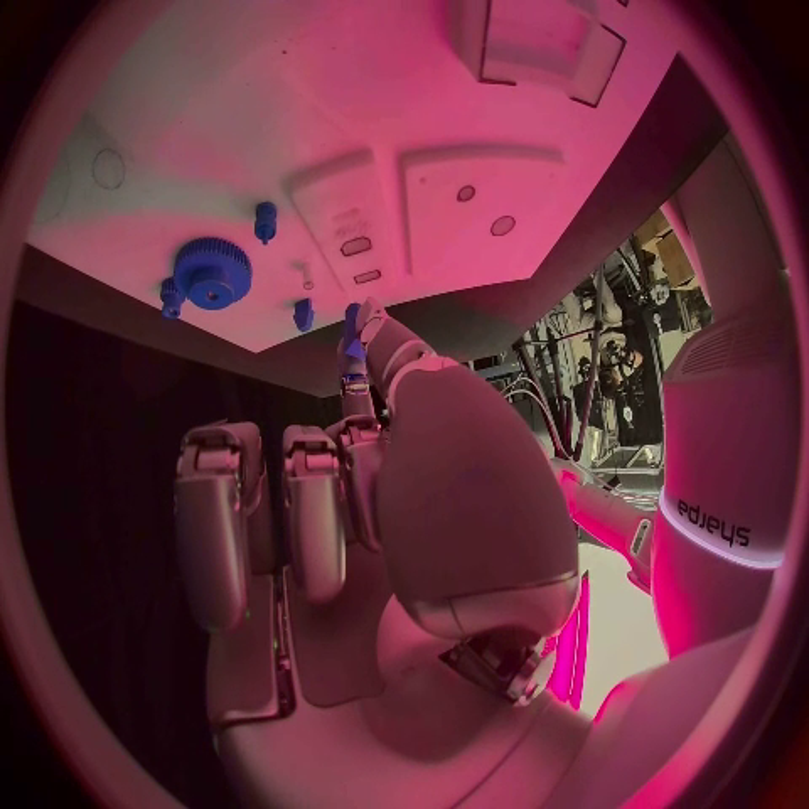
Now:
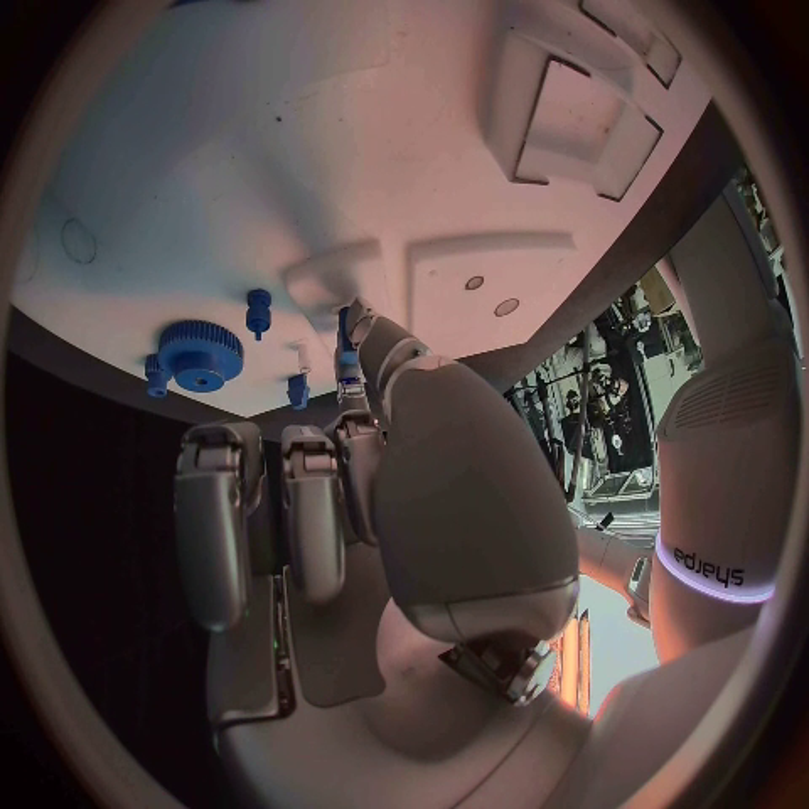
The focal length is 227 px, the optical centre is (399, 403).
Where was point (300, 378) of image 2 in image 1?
[306, 302]
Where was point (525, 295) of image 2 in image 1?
[520, 213]
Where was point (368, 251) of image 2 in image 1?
[362, 160]
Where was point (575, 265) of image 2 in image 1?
[570, 186]
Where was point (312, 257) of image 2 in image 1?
[312, 167]
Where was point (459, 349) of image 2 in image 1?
[460, 278]
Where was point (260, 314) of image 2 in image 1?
[267, 221]
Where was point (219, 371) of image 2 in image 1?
[230, 285]
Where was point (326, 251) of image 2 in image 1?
[324, 162]
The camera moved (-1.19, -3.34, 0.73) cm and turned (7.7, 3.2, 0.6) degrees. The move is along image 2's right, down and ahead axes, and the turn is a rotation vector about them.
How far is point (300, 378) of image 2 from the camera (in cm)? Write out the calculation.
Match in image 1: (306, 302)
Lens distortion: too large to triangulate
Depth by eye ~ 20.5 cm
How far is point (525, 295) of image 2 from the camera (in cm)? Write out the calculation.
Match in image 1: (520, 213)
Lens distortion: too large to triangulate
Depth by eye ~ 15.7 cm
